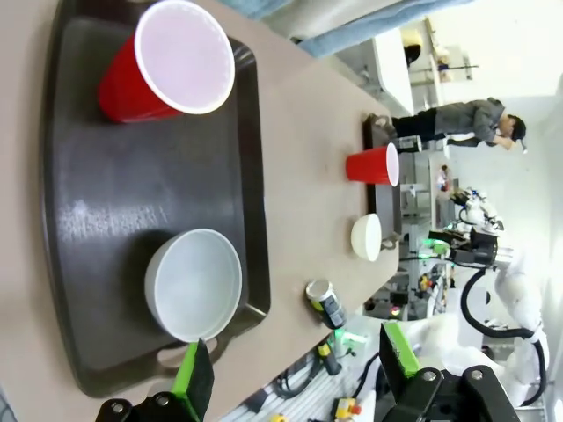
1. What depth does the camera see the spot at column 320, row 272 at?
62.6 cm
2. What is the distance between the camera and the spot at column 393, row 56?
131.6 cm
3. how far is the spot at column 405, row 297 from the spot at column 40, row 200 in real life
285.6 cm
